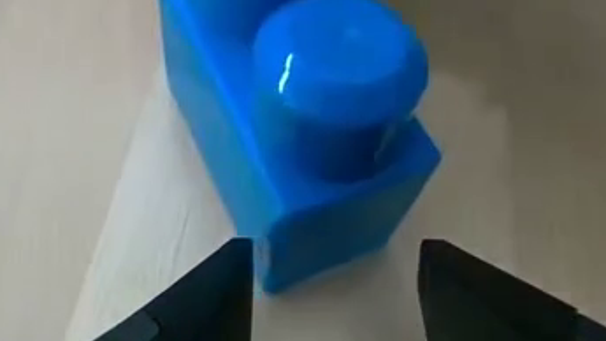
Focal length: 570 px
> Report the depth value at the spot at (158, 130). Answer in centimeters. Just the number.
14.1
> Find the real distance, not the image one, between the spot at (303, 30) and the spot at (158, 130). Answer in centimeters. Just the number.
6.6
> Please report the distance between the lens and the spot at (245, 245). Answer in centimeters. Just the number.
10.0
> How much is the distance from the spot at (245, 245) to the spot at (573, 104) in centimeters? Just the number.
11.2
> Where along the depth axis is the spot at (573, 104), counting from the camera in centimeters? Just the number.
16.4
